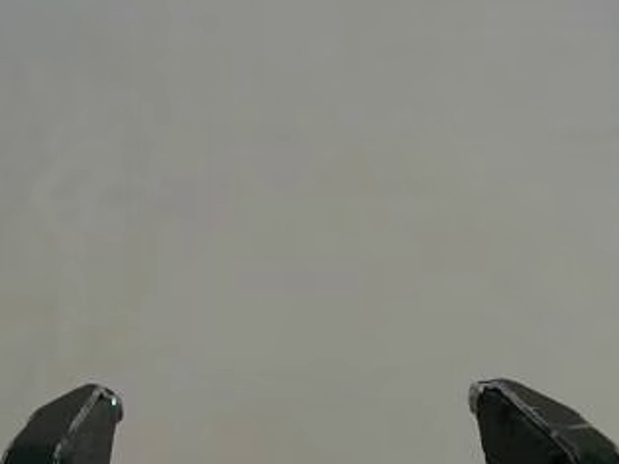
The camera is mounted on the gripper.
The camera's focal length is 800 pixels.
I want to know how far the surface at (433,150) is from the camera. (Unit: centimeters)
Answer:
45.9
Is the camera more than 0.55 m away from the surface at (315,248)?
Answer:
No
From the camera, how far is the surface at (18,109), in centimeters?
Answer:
47.4
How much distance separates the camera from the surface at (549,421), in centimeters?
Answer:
9.1
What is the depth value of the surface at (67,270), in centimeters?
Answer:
39.9
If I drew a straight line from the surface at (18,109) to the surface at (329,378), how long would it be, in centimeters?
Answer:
25.2
